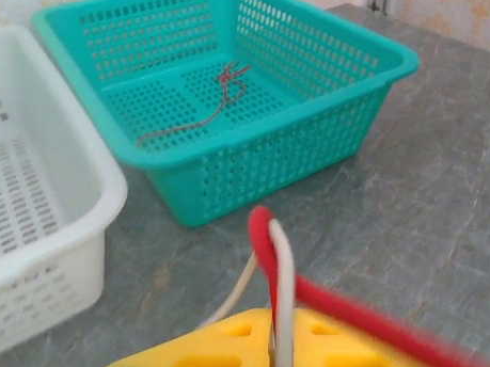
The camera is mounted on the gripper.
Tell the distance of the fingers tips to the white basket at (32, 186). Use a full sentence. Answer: The white basket lies roughly 370 mm from the fingertips.
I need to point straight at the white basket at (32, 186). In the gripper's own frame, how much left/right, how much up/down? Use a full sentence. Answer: The sideways and vertical offset from the gripper's axis to the white basket at (32, 186) is 230 mm to the left and 106 mm down.
